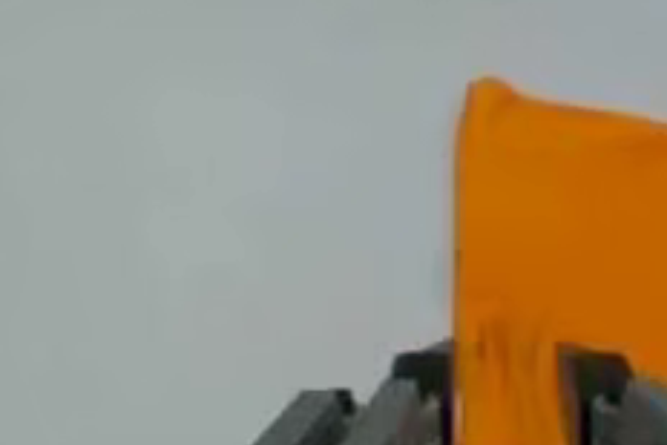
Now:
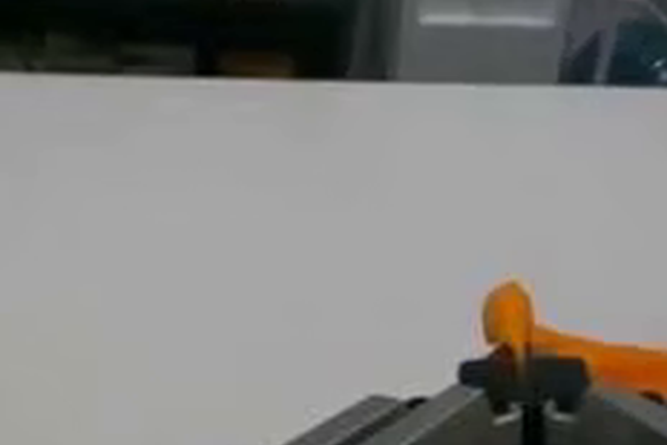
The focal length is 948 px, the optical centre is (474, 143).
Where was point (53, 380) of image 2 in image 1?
[289, 47]
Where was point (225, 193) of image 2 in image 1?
out of view
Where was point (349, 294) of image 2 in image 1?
[479, 51]
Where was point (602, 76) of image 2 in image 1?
out of view
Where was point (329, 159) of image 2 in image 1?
out of view
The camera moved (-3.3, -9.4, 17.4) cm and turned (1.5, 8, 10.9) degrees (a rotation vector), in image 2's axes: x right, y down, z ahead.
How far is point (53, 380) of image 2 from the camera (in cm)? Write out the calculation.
In image 1: (289, 47)
Lens distortion: small
Without the rotation = (289, 47) rotated by (-1.5, -8, -10.9) degrees = (135, 120)
Shift in y = 120 − 380 = -260 px
Pixels from centre = 120 − 143 = -23 px
Depth = (focal length × move down − pixels from centre × move ahead) ÷ shift = (948 × (-9.4) − (-23) × 17.4) ÷ (-260) = (-8911.2 − (-400.2)) ÷ (-260) = -8511 ÷ (-260) = 32.7 cm
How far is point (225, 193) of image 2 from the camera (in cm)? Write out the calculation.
In image 1: out of view, so can't triangulate
Estimated depth ≈ 44.1 cm
